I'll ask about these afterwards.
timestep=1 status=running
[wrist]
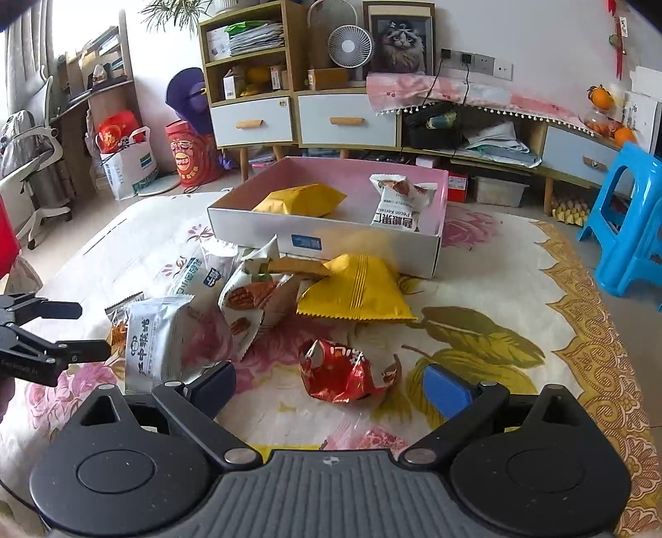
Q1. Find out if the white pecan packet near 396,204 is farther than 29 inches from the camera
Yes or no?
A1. No

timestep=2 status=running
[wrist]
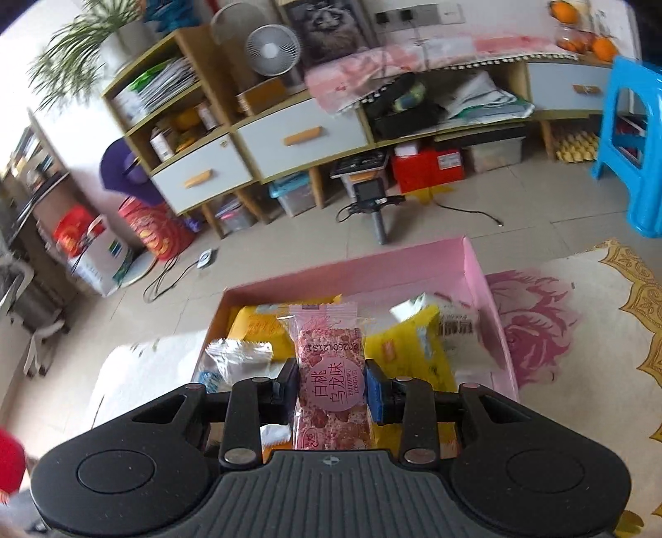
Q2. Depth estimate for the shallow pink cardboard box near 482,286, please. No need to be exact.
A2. 8 inches

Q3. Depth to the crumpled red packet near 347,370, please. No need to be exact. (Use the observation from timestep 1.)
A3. 7 inches

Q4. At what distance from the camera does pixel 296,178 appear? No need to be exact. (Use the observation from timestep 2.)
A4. 40 inches

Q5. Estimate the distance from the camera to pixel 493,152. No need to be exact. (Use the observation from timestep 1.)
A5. 36 inches

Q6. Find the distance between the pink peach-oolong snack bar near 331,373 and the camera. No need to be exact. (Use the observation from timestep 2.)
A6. 5 inches

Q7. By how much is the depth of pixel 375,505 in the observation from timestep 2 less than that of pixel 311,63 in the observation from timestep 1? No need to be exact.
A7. 36 inches

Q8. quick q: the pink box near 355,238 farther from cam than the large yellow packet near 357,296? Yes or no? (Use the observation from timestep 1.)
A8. Yes

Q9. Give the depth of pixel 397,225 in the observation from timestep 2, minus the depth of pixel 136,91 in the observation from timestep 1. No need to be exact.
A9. -16 inches

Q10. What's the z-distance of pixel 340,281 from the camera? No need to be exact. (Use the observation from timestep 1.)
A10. 8 inches

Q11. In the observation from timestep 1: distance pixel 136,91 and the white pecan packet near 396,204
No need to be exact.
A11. 78 inches

